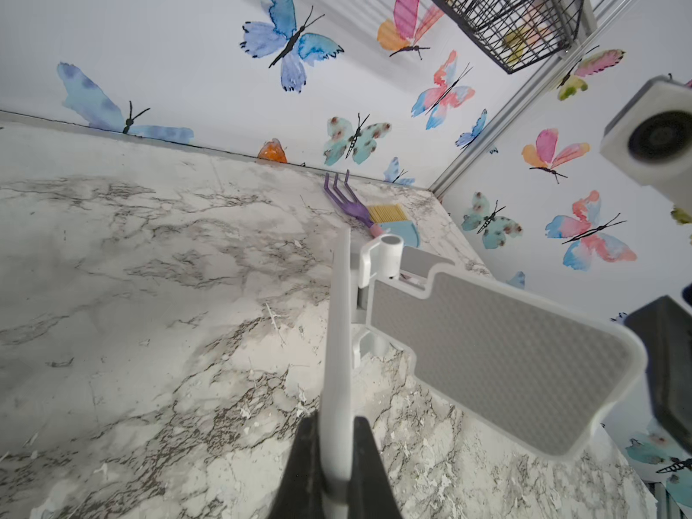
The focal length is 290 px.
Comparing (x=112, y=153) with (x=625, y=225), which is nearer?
(x=112, y=153)

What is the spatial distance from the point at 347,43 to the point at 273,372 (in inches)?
16.25

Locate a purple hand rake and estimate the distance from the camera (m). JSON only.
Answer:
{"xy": [346, 202], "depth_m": 0.508}

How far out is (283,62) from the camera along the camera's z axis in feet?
1.26

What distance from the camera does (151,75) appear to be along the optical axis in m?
0.32

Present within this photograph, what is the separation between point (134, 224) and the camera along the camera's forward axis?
26.6 cm

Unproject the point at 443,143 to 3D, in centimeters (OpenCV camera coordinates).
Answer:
(23.5, -26.1, 72.7)

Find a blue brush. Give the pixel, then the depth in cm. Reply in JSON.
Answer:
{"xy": [398, 225], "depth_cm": 56.9}

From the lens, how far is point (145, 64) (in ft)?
1.01

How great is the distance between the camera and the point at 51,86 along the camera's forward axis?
0.912 ft

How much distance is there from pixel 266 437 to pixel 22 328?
185mm

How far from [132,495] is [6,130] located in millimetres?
312

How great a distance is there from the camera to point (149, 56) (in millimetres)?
303

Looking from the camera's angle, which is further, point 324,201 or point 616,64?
point 616,64

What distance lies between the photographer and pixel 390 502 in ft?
0.20

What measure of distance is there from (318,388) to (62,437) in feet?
0.62

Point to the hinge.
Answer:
(384, 261)

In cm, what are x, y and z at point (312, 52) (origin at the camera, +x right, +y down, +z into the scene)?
(-4.7, -26.1, 39.5)

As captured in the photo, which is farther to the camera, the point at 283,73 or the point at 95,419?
the point at 283,73

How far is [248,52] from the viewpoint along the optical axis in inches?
13.91
